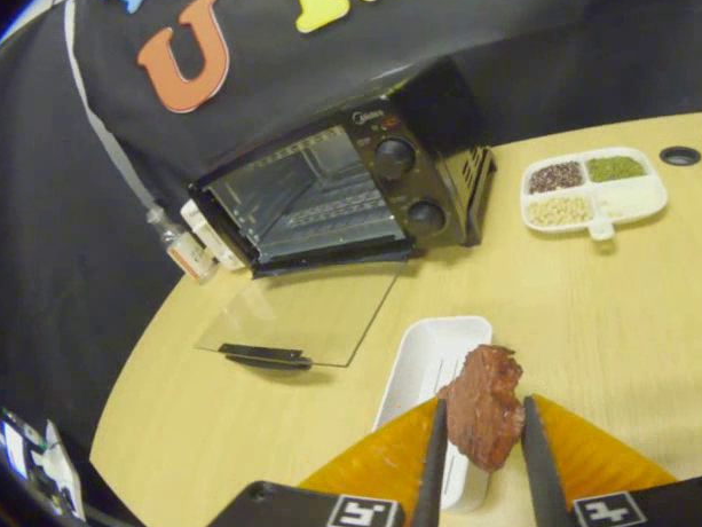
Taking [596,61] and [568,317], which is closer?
[568,317]

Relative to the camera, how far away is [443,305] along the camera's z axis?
335 mm

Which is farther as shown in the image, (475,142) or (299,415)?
(475,142)

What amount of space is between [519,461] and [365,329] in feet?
0.71

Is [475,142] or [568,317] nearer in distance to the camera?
[568,317]

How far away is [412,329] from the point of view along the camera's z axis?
26.5 centimetres

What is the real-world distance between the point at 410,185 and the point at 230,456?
0.37 m

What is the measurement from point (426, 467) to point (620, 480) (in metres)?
0.06

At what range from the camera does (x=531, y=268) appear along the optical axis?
30.6 centimetres

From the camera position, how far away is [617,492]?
0.183 feet

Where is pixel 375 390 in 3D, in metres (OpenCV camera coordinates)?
(0.014, 0.123, 0.299)

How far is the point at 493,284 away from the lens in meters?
0.32

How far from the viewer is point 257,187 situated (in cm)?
54.9

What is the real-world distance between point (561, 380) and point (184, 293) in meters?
0.81

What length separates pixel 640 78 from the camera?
404mm

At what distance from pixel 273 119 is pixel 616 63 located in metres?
0.69

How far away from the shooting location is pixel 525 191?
1.251 feet

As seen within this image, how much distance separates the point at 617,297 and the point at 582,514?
9.46 inches

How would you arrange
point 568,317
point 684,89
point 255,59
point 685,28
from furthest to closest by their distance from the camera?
point 255,59 → point 684,89 → point 685,28 → point 568,317

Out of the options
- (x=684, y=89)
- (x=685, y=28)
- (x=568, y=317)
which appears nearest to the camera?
(x=568, y=317)

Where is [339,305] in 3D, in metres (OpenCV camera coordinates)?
(-0.015, 0.055, 0.429)

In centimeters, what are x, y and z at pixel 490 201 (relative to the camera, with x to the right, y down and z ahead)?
(17.5, -9.3, 44.0)

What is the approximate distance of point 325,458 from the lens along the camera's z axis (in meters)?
0.27
